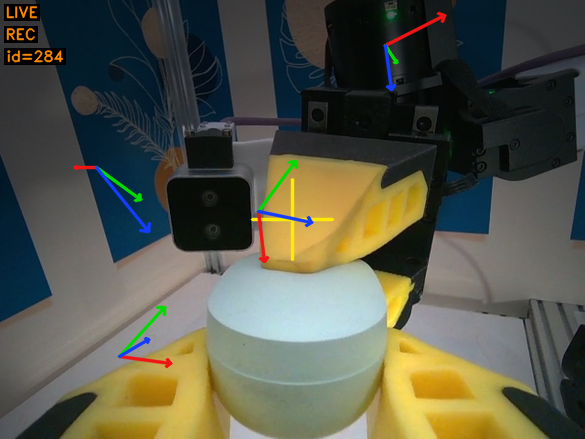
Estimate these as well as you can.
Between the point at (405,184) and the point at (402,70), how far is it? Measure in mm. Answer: 118 millimeters
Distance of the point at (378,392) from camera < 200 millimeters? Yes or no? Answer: yes
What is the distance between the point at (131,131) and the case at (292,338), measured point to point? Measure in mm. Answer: 774 millimeters
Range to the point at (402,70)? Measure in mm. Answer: 195 millimeters
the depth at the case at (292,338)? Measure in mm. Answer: 63 millimeters
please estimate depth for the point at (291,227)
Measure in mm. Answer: 91 millimeters
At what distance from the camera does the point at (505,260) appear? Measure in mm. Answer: 664 millimeters
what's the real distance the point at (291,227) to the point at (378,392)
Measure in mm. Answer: 42 millimeters
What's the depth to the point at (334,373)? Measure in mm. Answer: 63 millimeters
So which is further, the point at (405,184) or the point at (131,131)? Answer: the point at (131,131)
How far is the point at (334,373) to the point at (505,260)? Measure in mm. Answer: 718 millimeters
